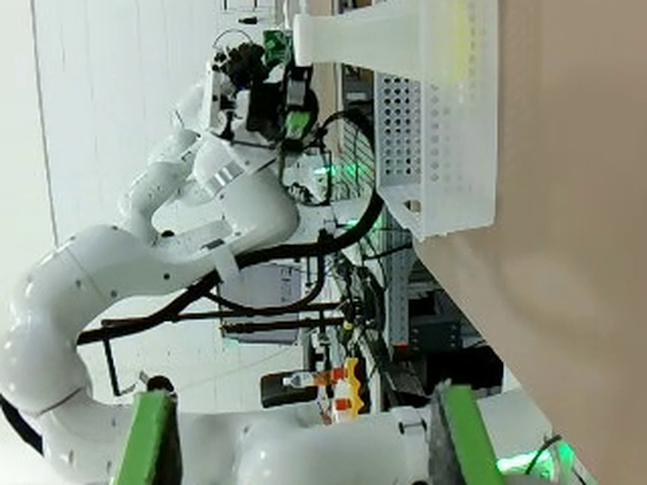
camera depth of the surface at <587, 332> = 50.5 cm
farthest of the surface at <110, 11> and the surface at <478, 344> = the surface at <110, 11>
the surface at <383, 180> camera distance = 83.8 cm
